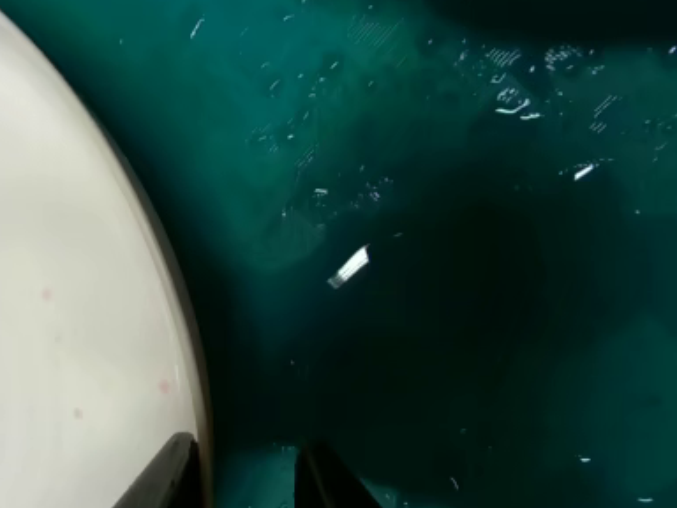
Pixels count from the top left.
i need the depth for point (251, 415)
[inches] 4.2 in
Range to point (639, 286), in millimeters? 95 mm
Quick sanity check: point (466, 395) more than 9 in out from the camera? Nope
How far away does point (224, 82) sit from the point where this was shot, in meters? 0.102 m
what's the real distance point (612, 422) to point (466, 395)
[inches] 0.9 in
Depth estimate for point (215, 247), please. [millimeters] 105 mm
